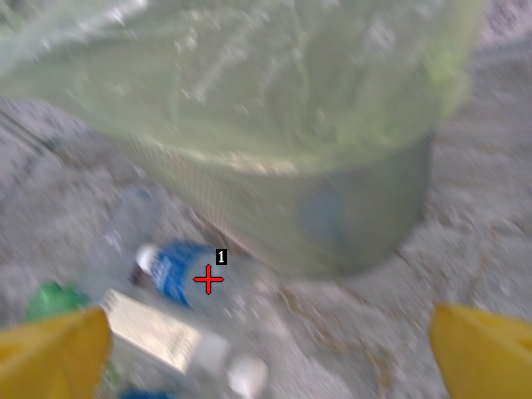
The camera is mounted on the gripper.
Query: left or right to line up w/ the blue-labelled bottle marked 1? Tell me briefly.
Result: Easy: left.
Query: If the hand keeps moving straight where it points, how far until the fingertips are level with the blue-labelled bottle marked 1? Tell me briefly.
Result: Close to 17.0 cm.
